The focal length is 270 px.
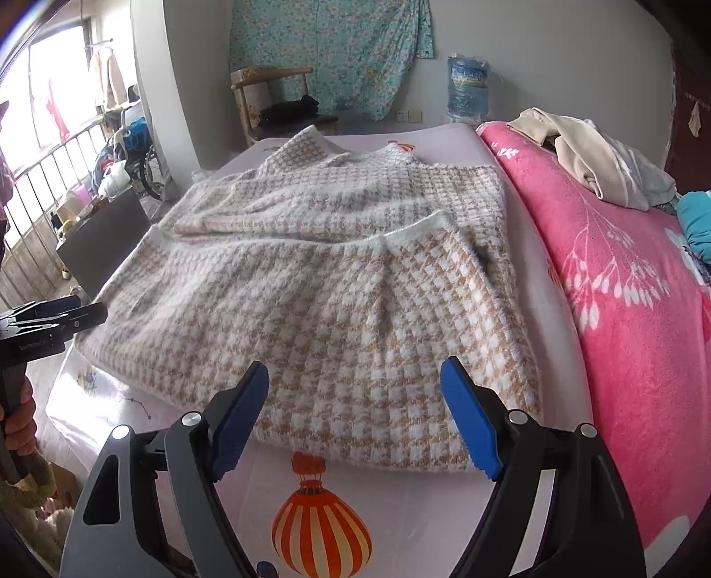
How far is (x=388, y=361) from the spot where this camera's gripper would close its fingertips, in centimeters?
5.1

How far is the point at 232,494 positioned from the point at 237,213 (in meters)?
0.290

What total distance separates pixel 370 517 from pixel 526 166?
19.30 inches

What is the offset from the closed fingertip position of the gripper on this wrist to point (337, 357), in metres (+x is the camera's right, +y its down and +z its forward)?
(-0.011, 0.005, 0.049)

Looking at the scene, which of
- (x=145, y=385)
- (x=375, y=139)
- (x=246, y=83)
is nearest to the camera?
(x=145, y=385)

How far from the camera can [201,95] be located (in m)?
1.140

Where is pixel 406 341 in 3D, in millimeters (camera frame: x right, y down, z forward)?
(37, 32, 182)

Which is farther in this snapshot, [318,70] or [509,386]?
[318,70]

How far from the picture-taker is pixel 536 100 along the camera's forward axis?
1173 mm

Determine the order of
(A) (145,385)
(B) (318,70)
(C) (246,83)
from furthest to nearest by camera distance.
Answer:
(B) (318,70)
(C) (246,83)
(A) (145,385)

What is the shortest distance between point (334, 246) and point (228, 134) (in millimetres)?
1776

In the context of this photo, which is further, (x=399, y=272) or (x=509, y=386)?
(x=399, y=272)

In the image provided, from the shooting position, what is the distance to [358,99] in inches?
57.11

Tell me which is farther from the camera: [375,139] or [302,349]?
[375,139]

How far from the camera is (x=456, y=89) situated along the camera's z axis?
1175 millimetres

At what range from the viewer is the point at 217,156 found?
1434mm

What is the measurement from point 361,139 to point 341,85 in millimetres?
1292

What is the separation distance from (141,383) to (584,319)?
38.4 cm

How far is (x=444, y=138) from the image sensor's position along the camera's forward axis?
19.09 inches

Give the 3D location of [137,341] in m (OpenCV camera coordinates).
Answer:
(-0.189, 0.041, 0.184)

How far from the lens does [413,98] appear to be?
1.413m

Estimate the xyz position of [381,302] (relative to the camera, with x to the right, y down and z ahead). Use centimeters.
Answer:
(2.2, 0.5, 20.1)

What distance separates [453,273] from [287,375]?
14.6 centimetres

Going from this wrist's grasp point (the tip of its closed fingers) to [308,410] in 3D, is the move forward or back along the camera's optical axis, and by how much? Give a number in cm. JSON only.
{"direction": "forward", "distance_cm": 2.2}

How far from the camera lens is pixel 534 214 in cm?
29.2

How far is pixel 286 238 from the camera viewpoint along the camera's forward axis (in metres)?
0.251

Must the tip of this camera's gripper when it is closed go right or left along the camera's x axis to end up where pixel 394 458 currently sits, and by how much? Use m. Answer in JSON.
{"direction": "right", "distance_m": 0.023}
